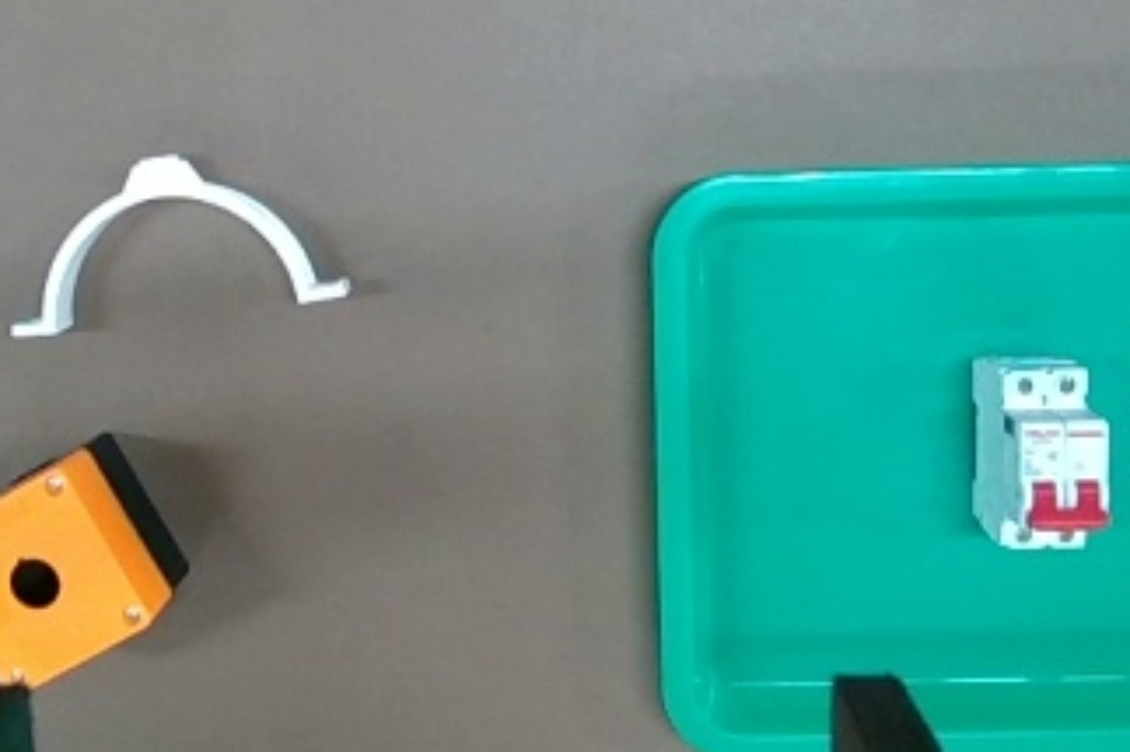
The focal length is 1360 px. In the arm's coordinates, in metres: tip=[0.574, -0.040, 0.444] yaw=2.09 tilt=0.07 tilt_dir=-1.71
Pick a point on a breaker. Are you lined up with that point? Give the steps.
Breaker: pixel (1040, 435)
Where the gripper would land: (545, 272)
Offset right in the image ~ 0.201 m
Offset up in the image ~ -0.061 m
Image right, in the arm's axes = (cos(yaw), sin(yaw)) = (cos(2.09), sin(2.09)) = (-0.496, 0.868)
Image up, in the arm's axes = (-sin(yaw), cos(yaw)) = (-0.868, -0.496)
Move = offset right * image right + offset up * image up = 0.201 * (-0.496, 0.868) + (-0.061) * (-0.868, -0.496) = (-0.047, 0.205) m
Goal = tip + move = (0.574, -0.040) + (-0.047, 0.205) = (0.527, 0.165) m
Length of the move = sqrt((-0.047)**2 + 0.205**2) = 0.210 m
Lined up (within 0.02 m)? 0.210 >= 0.02, so no
